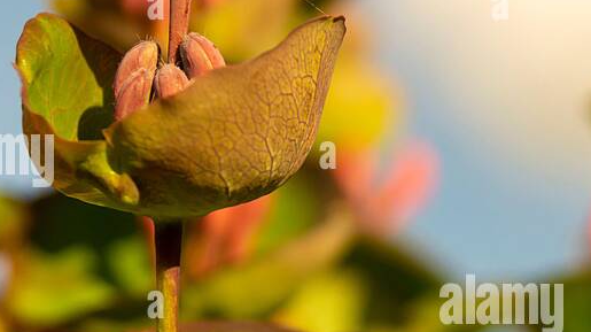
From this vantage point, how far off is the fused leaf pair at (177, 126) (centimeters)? Approx. 24.1 centimetres
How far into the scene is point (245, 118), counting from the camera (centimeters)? Approx. 24.2 centimetres
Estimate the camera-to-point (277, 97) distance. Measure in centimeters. Approx. 24.3 centimetres
